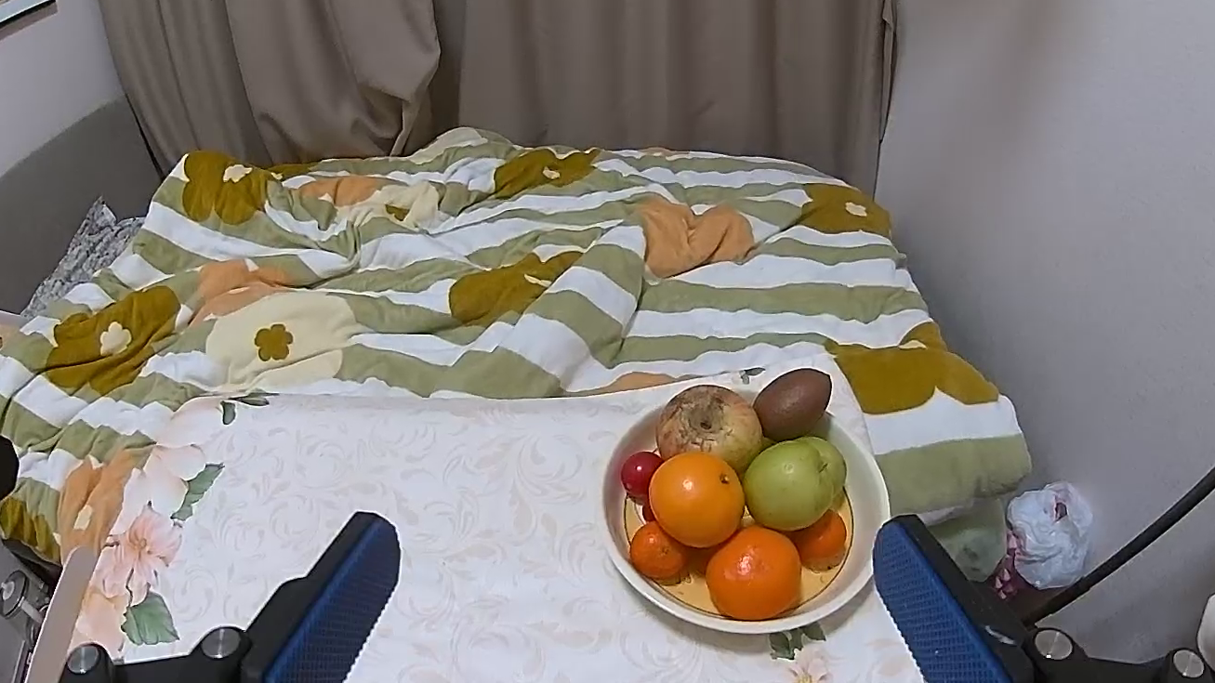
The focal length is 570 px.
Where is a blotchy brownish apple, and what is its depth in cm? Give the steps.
Pixel: (710, 424)
Edges: (660, 414), (764, 438)
Size in the image = sqrt((764 - 660)^2 + (438 - 414)^2) = 107 px
True size: about 7.2 cm
Distance from the camera = focal length * true size / size in the image = 570 * 7.2 / 107 = 38.4 cm
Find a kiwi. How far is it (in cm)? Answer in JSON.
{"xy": [794, 403], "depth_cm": 38.4}
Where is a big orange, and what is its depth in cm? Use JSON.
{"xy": [696, 498], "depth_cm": 31.8}
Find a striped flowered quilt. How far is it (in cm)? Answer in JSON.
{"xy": [492, 294], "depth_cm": 84.5}
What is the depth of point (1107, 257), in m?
0.58
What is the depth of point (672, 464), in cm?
33.6
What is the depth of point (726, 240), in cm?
98.1
